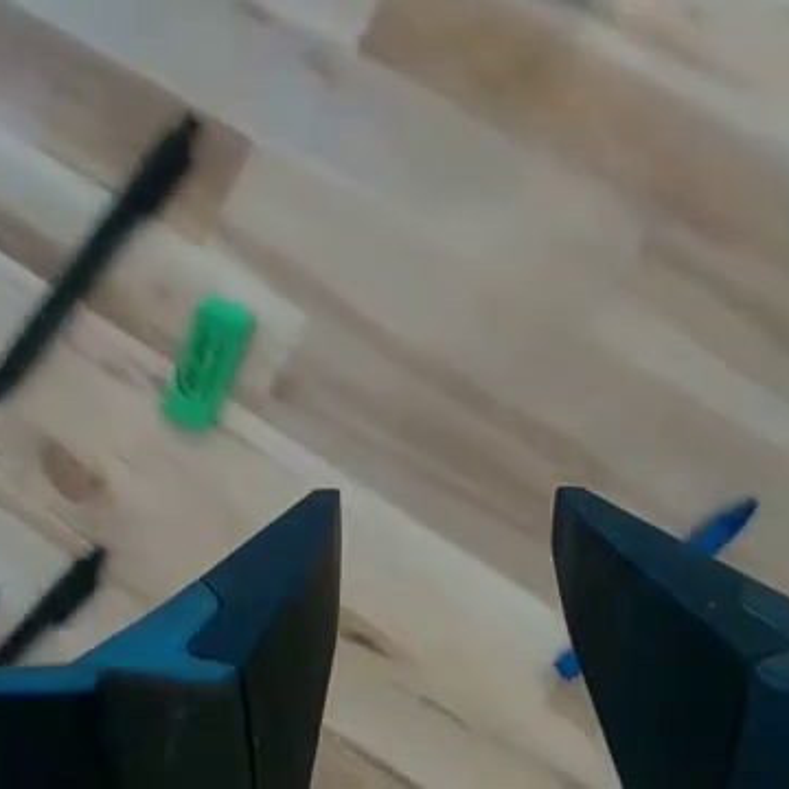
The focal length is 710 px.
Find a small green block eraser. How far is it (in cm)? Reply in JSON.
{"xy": [222, 325], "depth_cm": 26.3}
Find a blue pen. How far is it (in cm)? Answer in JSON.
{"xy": [737, 513], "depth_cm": 23.1}
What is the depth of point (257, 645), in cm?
6.0
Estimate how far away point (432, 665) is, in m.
0.260
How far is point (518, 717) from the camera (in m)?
0.255
